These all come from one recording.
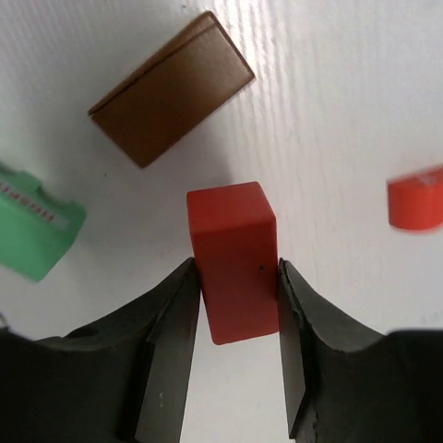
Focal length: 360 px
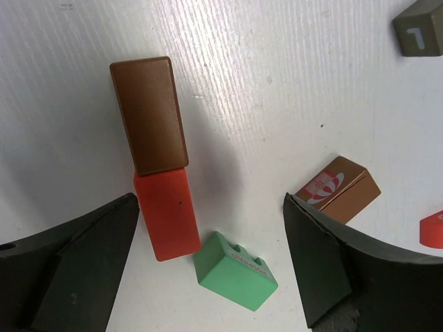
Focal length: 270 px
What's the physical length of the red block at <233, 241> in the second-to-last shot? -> 6.5 centimeters
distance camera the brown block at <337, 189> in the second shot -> 19.1 centimeters
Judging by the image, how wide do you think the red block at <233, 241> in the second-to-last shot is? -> 2.9 centimeters
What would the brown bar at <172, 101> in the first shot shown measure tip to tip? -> 5.9 centimeters
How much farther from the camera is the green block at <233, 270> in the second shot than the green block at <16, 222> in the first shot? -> 4.3 centimeters
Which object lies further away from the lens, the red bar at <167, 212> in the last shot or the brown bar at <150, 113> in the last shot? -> the red bar
